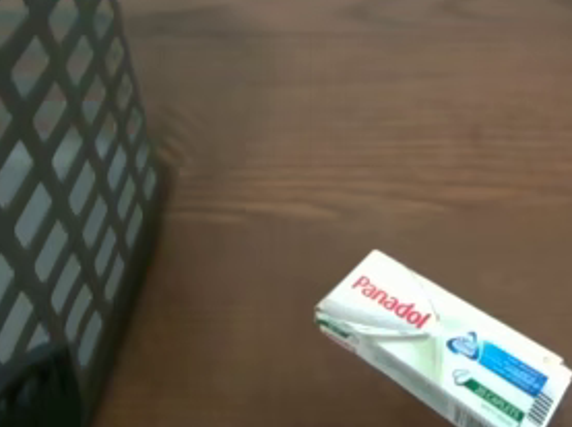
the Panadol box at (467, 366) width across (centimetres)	5
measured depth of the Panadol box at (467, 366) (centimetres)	33
